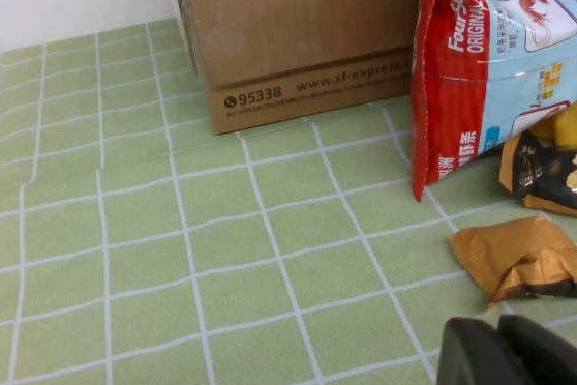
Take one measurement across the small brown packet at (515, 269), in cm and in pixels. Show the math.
Actual size: about 3.6 cm
Edges: (510, 221), (519, 296)
Apparent size = sqrt((519 - 510)^2 + (296 - 221)^2) = 76 px
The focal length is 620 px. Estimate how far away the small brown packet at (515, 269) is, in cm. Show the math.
Depth = focal length * actual size / apparent size = 620 * 3.6 / 76 = 29.4 cm
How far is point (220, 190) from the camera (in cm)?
39.4
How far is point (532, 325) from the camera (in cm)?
10.6
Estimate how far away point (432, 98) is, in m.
0.334
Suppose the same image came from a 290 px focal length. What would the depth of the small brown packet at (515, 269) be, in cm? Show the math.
Depth = focal length * actual size / apparent size = 290 * 3.6 / 76 = 13.7 cm
